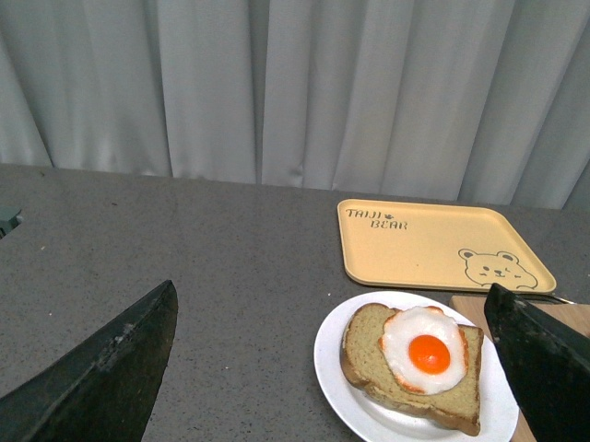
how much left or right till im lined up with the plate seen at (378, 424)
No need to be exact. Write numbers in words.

seven centimetres to the right

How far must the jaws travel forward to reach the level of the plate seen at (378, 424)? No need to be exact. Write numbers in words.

twelve centimetres

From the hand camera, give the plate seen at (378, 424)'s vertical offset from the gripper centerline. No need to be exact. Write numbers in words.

twenty-five centimetres down

